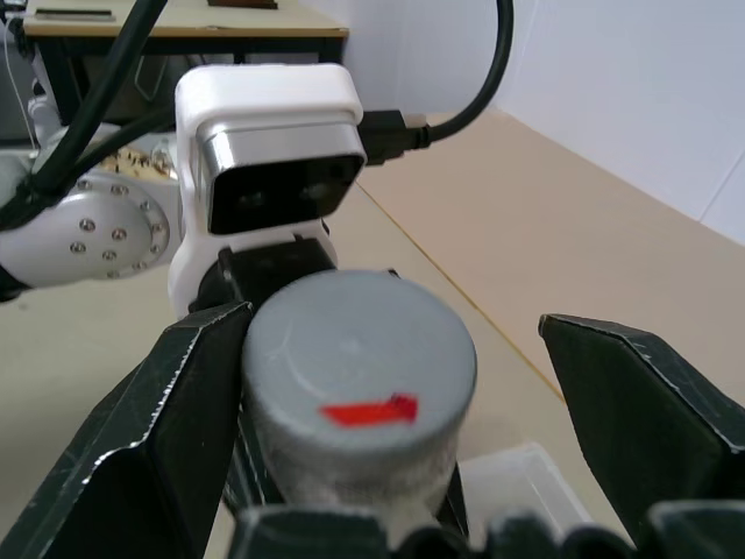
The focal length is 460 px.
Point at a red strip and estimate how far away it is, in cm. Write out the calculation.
Location: (402, 408)
Edge pixels: (325, 415), (417, 407)
Apparent size = √((417 - 325)² + (415 - 407)²) = 92 px
Real size ≈ 1.6 cm
Distance from the camera = focal length × real size / apparent size = 460 × 1.6 / 92 = 8.0 cm
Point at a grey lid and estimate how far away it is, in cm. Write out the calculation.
Location: (342, 338)
Edge pixels: (243, 365), (475, 365)
Apparent size = 475 - 243 = 232 px
Real size ≈ 4.4 cm
Distance from the camera = focal length × real size / apparent size = 460 × 4.4 / 232 = 8.7 cm
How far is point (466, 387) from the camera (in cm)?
8.4
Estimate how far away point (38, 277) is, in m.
0.198
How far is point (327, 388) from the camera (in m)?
0.080
